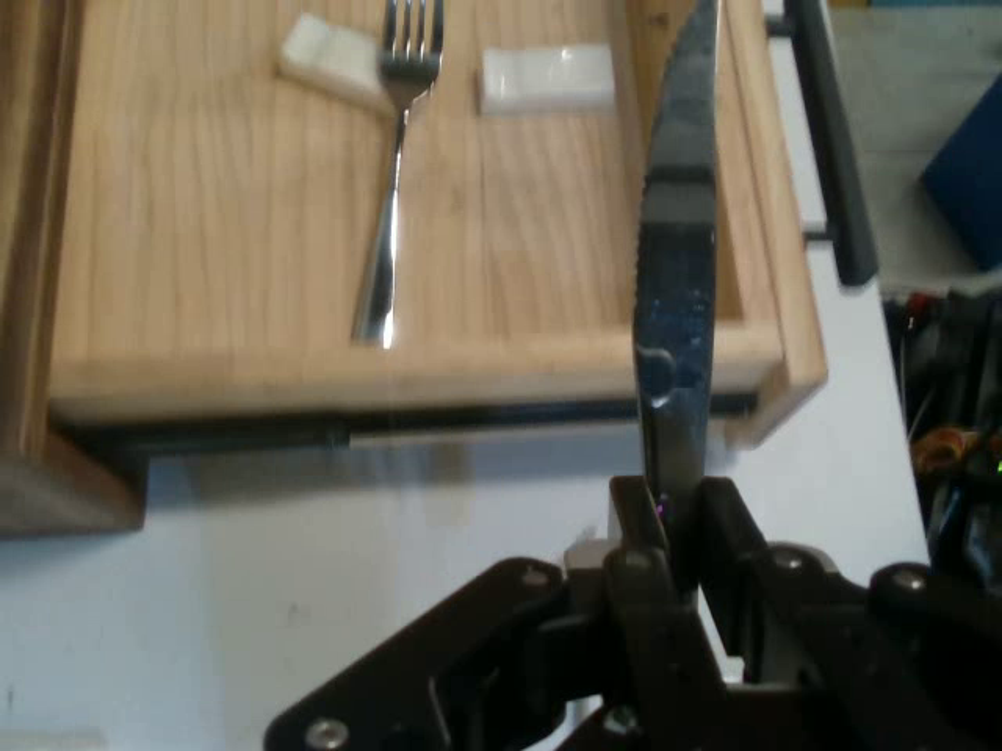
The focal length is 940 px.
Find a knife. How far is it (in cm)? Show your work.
Position in the image: (677, 251)
Edges: (637, 283), (715, 286)
Span in pixels = √((715 − 637)² + (286 − 283)²) = 78 px
Physical span ≈ 1.4 cm
Depth = focal length × physical span / span in pixels = 940 × 1.4 / 78 = 16.9 cm
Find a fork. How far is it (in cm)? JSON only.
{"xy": [409, 61], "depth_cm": 52.1}
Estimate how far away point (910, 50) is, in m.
1.336
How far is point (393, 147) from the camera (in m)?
0.525
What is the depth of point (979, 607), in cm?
12.9
